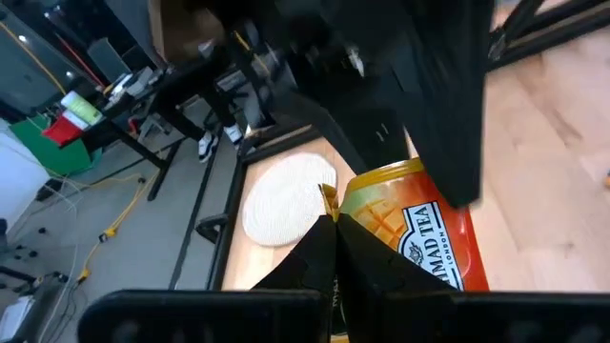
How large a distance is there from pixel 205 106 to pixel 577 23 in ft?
9.791

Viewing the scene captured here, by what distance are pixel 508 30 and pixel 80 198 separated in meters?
4.238

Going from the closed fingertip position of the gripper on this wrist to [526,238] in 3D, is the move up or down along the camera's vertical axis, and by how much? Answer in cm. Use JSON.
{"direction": "down", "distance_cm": 5.1}

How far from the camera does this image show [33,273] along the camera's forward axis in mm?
2918

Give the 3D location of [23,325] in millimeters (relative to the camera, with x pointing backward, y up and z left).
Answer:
(-2223, -1097, 2065)

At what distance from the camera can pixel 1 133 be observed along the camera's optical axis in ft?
11.135

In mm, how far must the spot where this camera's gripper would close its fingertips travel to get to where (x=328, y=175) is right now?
430

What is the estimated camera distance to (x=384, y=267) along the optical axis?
68 millimetres

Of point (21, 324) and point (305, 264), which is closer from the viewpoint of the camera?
point (305, 264)

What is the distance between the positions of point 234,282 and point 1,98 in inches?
159.79

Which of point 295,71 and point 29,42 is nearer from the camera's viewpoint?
point 295,71

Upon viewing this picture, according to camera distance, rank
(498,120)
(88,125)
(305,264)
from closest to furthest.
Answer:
(305,264) < (498,120) < (88,125)

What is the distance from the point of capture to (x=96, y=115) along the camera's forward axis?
203.1 cm

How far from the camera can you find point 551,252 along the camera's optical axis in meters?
0.312

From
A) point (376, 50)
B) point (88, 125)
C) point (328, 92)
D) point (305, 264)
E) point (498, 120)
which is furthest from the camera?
point (88, 125)

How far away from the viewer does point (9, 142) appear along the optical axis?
3483 millimetres

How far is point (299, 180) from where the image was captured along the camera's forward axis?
0.568 meters

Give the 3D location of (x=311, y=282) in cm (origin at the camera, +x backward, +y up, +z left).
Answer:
(-6.1, -2.1, -0.1)

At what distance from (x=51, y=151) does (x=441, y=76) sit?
14.788 ft

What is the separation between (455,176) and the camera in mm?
100

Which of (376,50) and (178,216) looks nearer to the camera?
(376,50)

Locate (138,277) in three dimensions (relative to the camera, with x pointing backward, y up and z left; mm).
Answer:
(-2058, -696, 1137)

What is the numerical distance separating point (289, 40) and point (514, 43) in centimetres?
50.1

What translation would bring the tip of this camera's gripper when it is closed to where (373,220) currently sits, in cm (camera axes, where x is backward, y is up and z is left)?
(-0.3, 0.2, -1.4)

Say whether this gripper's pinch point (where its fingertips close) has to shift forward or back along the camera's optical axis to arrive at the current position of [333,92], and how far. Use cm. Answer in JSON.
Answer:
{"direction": "forward", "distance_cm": 3.4}

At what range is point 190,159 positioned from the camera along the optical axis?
2723mm

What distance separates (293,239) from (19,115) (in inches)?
162.49
